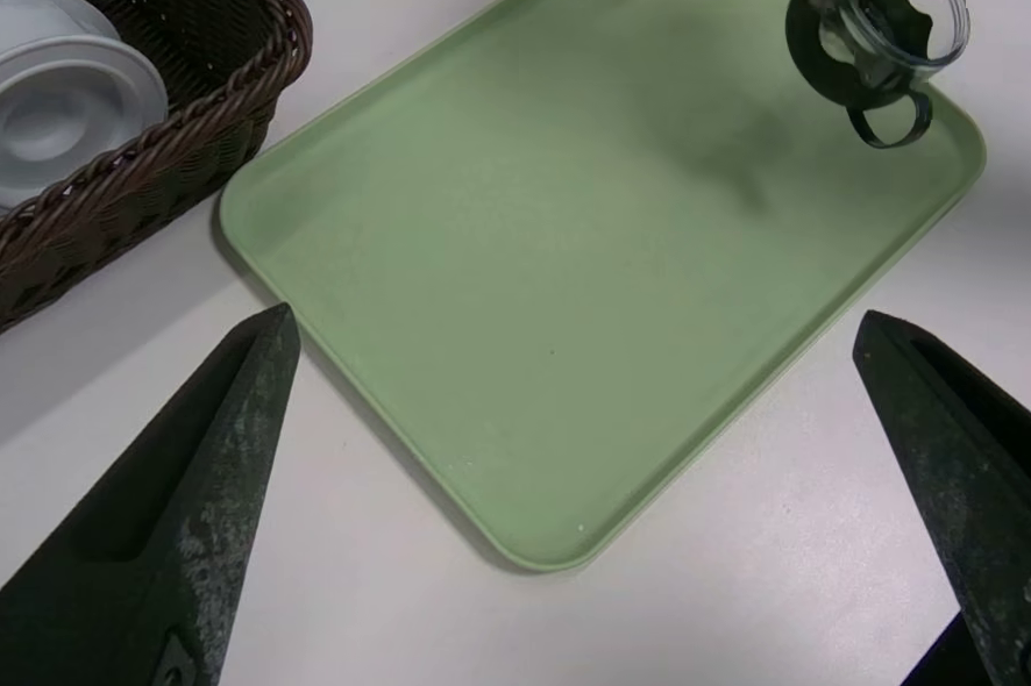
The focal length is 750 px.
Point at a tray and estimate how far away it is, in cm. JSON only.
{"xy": [530, 281], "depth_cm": 39.9}
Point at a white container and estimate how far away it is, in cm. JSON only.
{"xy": [19, 121], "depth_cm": 30.9}
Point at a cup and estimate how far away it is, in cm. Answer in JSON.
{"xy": [874, 33], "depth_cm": 32.3}
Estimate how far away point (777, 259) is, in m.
0.415
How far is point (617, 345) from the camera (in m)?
0.391
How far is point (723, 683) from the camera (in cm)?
34.2
